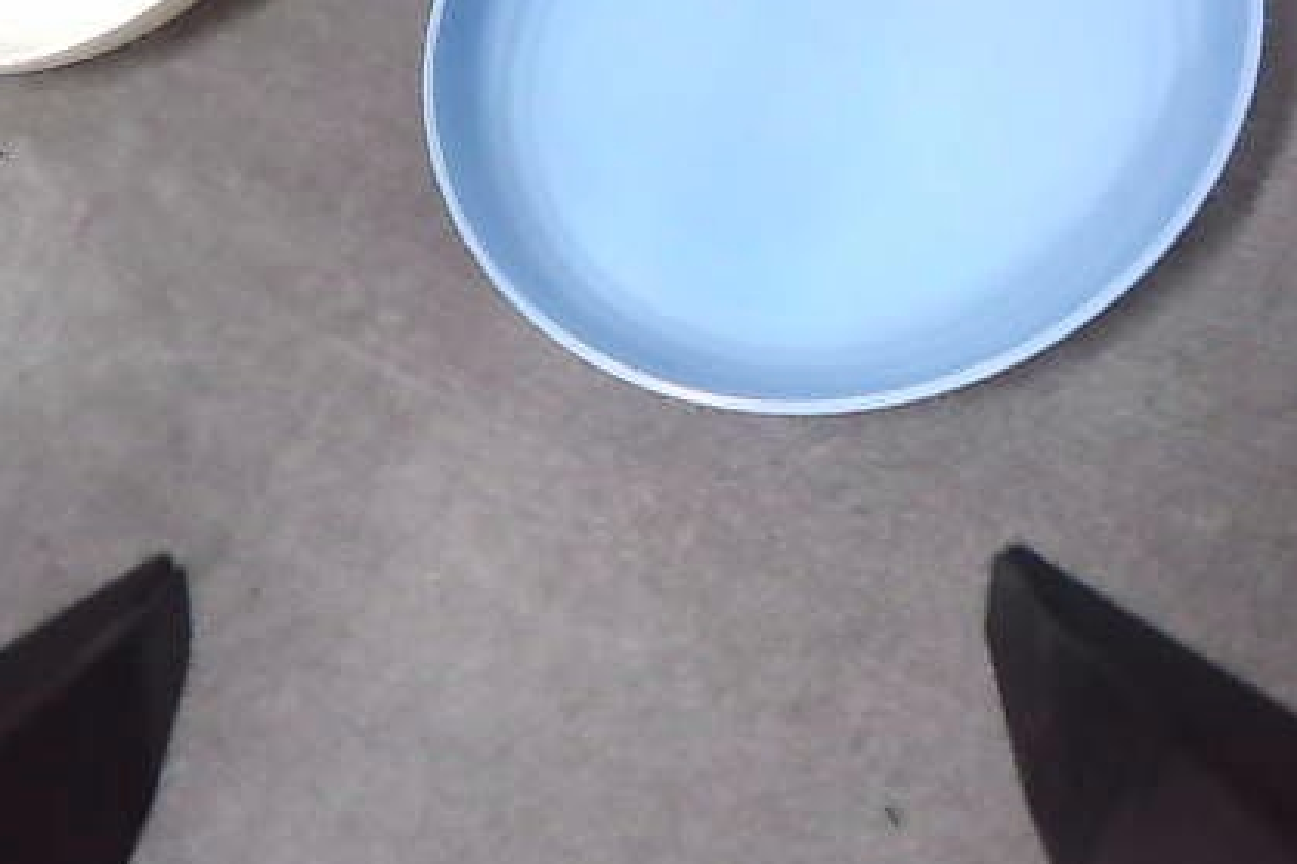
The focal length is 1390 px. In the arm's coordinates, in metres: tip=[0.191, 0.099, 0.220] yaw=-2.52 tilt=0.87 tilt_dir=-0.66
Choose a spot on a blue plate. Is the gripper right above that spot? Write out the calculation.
Blue plate: pixel (846, 41)
Where the gripper would land: (888, 802)
Gap right in the picture ≈ 0.007 m, after correcting for the viewing angle (in raw pixels, the point is left of the landing spot)
Gap up in the picture ≈ 0.181 m
Picture right, in the arm's axes = (cos(yaw), sin(yaw)) = (cos(-2.52), sin(-2.52)) = (-0.813, -0.582)
Picture up, in the arm's axes = (-sin(yaw), cos(yaw)) = (0.582, -0.813)
Move = gap right · picture right + gap up · picture up = 0.007 · (-0.813, -0.582) + 0.181 · (0.582, -0.813) = (0.100, -0.151) m
Goal = tip + move = (0.191, 0.099) + (0.100, -0.151) = (0.291, -0.052) m
Distance to move = √(0.100² + (-0.151)²) = 0.181 m
Lined up (within 0.02 m)? 0.181 ≥ 0.02, so no
